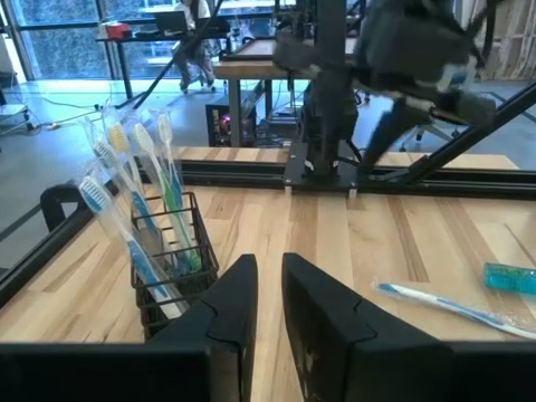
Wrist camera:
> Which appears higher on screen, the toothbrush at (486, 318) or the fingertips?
The fingertips.
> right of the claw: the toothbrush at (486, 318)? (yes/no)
Yes.
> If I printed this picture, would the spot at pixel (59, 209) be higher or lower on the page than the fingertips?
Higher.
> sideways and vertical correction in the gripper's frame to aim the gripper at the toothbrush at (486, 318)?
24.1 cm right and 17.9 cm down.
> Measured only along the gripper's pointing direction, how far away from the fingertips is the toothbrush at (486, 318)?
Around 20.7 cm.
